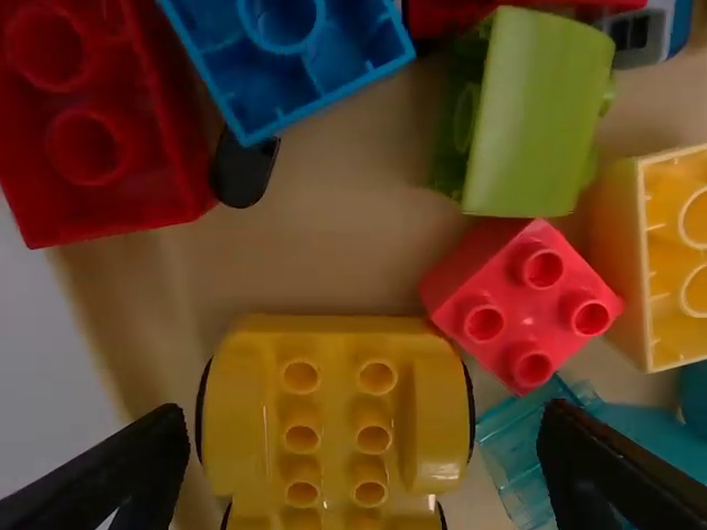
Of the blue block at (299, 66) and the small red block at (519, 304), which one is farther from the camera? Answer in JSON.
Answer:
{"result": "small red block"}
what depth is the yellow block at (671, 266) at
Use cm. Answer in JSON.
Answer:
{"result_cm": 9.5}
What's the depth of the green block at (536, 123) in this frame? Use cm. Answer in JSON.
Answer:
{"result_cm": 7.7}
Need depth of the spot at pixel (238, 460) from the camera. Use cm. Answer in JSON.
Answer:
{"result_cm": 8.7}
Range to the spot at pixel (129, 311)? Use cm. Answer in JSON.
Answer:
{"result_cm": 11.1}
